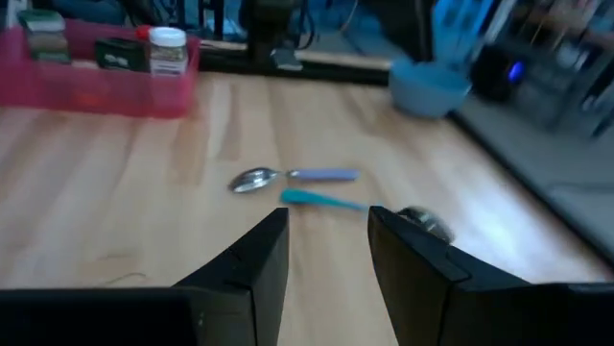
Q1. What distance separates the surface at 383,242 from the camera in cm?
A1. 10.0 cm

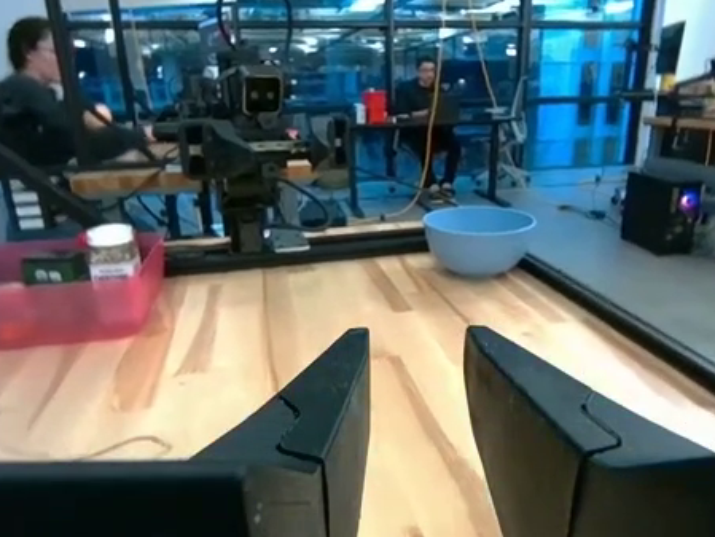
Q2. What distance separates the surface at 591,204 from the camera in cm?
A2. 429.3 cm

